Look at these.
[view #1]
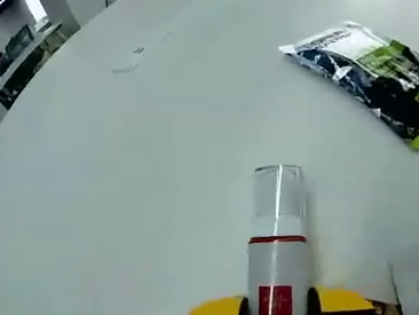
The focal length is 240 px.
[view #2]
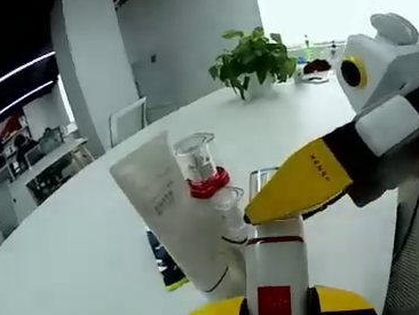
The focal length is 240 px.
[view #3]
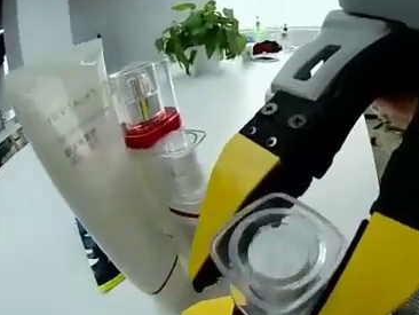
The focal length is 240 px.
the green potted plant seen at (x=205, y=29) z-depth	85.7 cm.
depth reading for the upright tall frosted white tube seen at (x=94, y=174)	10.9 cm.
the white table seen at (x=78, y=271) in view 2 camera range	37.8 cm.
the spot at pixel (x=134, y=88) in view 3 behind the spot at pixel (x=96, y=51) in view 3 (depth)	2.4 cm.
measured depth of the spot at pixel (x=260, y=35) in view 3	154.5 cm.
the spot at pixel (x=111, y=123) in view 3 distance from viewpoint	12.3 cm.
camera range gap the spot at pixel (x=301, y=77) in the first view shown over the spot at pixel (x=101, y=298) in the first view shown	4.5 cm.
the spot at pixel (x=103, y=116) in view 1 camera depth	26.0 cm.
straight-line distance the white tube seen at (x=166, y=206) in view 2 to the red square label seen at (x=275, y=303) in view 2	12.1 cm.
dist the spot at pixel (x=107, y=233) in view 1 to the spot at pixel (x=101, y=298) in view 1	5.1 cm.
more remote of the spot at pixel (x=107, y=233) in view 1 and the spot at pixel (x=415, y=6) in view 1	The spot at pixel (x=415, y=6) in view 1.
